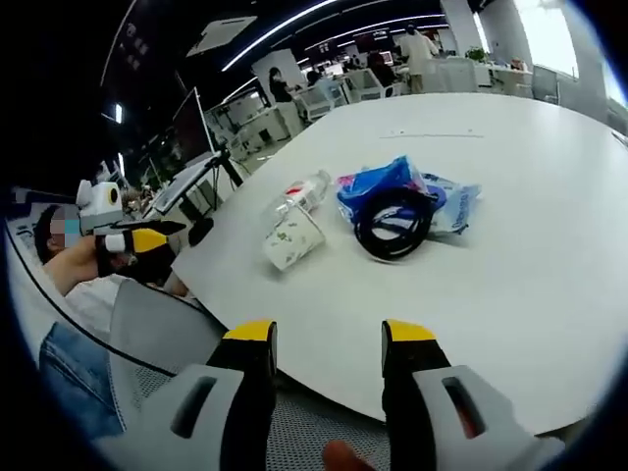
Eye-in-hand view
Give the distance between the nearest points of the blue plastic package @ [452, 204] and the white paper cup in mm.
44 mm.
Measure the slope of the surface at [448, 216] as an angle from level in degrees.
16°.
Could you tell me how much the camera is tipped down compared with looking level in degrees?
39°.
